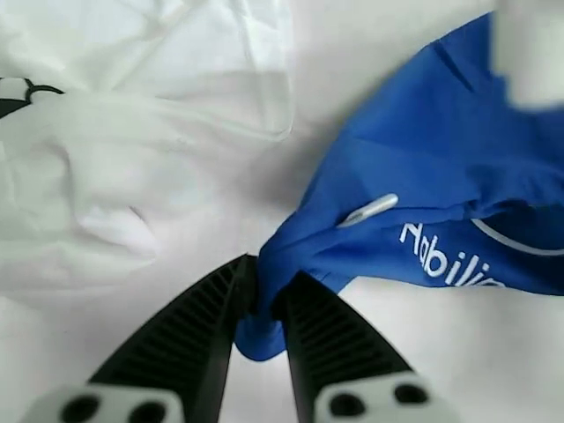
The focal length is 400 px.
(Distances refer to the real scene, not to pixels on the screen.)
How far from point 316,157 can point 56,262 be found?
0.159m

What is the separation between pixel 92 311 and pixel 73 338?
26mm

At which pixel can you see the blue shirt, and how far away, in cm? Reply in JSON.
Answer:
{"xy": [424, 194], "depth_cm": 19.0}

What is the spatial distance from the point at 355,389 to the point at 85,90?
0.664ft

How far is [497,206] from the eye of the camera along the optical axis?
0.673 feet

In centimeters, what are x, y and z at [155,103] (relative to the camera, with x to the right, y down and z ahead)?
(-6.5, -5.6, 20.7)

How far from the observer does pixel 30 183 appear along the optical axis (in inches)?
8.41

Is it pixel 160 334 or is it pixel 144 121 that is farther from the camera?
pixel 144 121

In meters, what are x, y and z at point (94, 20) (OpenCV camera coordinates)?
(-0.098, -0.100, 0.209)

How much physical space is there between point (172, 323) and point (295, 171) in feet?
0.490

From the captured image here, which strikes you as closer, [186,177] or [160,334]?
[160,334]

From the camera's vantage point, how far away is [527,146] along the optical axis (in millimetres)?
197

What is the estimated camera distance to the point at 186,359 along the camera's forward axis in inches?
3.47

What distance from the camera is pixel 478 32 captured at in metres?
0.192

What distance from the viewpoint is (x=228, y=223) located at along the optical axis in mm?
246

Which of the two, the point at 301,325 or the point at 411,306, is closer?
the point at 301,325

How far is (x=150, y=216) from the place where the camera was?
23.5 centimetres

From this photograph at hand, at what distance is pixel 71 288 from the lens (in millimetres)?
244
